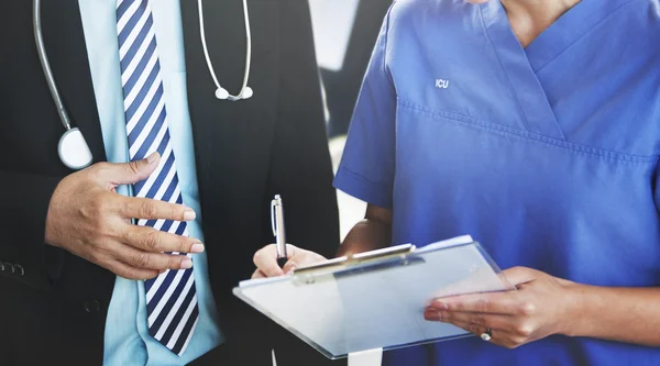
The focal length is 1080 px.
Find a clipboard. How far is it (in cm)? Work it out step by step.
Location: (374, 295)
Endpoints: (235, 295), (499, 275)
Apparent size = √((499 − 235)² + (295 − 275)²) = 265 px
Actual size ≈ 25.1 cm
Distance = focal length × actual size ÷ apparent size = 1080 × 25.1 ÷ 265 = 102.3 cm
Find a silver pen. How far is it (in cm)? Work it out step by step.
Location: (278, 229)
Endpoints: (275, 195), (283, 266)
Apparent size = √((283 − 275)² + (266 − 195)²) = 71 px
Actual size ≈ 8.0 cm
Distance = focal length × actual size ÷ apparent size = 1080 × 8.0 ÷ 71 = 121.7 cm
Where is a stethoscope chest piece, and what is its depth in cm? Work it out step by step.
Location: (74, 150)
Endpoints: (67, 131), (81, 168)
Apparent size = √((81 − 67)² + (168 − 131)²) = 40 px
Actual size ≈ 4.3 cm
Distance = focal length × actual size ÷ apparent size = 1080 × 4.3 ÷ 40 = 116.1 cm
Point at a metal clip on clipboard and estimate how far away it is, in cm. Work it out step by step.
Location: (358, 264)
Endpoints: (294, 277), (422, 258)
Apparent size = √((422 − 294)² + (277 − 258)²) = 129 px
Actual size ≈ 11.7 cm
Distance = focal length × actual size ÷ apparent size = 1080 × 11.7 ÷ 129 = 98.0 cm
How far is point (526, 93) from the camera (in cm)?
111.8
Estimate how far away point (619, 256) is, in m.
1.078
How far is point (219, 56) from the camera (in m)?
1.242
